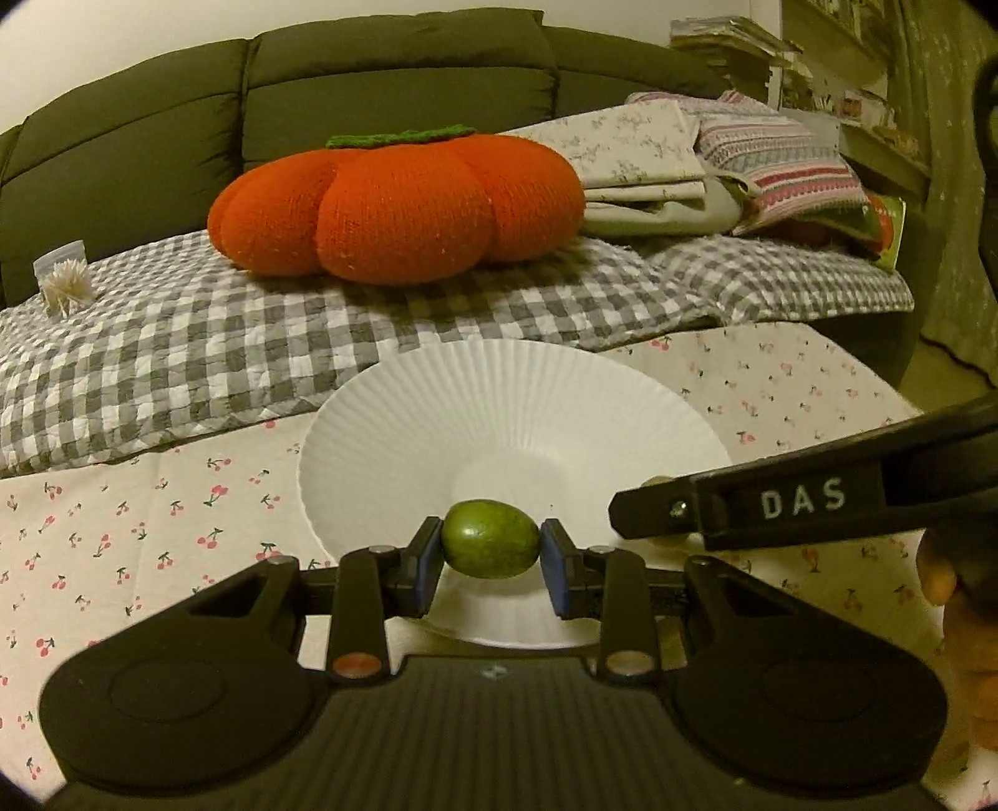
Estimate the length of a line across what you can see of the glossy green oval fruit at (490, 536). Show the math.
Physical size ~ 2.5 cm
Edges: (490, 500), (490, 579)
Size in pixels = 579 - 500 = 79 px
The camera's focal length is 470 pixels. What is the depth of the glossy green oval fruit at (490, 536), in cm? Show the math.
Distance from the camera = focal length * physical size / size in pixels = 470 * 2.5 / 79 = 14.9 cm
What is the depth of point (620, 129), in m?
0.559
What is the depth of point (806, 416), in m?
0.304
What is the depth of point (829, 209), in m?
0.525
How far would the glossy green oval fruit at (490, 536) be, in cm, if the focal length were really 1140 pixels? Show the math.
Distance from the camera = focal length * physical size / size in pixels = 1140 * 2.5 / 79 = 36.1 cm
